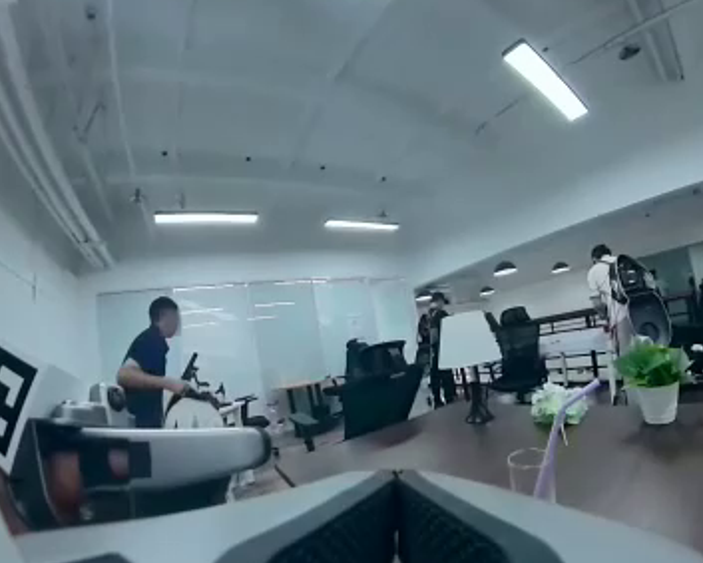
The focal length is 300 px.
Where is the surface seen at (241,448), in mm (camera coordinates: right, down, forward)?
(-65, 91, 152)

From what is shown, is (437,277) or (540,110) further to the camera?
(437,277)

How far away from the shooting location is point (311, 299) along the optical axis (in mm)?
5236

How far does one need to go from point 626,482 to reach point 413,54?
3.53 meters

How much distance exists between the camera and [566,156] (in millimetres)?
3289

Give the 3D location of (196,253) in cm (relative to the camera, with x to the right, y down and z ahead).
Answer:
(-241.3, -47.1, 459.7)

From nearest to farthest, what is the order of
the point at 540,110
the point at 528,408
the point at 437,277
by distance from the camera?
the point at 528,408
the point at 540,110
the point at 437,277

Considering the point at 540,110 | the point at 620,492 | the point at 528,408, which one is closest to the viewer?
the point at 620,492

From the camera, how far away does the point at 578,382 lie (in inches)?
120.35

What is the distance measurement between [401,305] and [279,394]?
288.5 cm

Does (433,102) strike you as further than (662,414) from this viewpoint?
Yes

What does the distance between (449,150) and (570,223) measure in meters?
2.04

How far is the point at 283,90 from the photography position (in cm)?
305.3

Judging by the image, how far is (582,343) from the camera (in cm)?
251.3

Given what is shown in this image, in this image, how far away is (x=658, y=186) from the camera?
2.32 metres

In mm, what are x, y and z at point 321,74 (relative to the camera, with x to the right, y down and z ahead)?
(-361, -2130, 2900)

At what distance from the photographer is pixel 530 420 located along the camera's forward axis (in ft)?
2.41

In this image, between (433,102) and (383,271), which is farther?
(383,271)

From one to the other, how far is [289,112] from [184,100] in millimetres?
1150

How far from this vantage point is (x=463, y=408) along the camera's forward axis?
106.4 centimetres

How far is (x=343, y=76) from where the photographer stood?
295.0 cm

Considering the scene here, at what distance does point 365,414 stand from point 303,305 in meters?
3.92

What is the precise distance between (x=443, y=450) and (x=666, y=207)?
5882mm
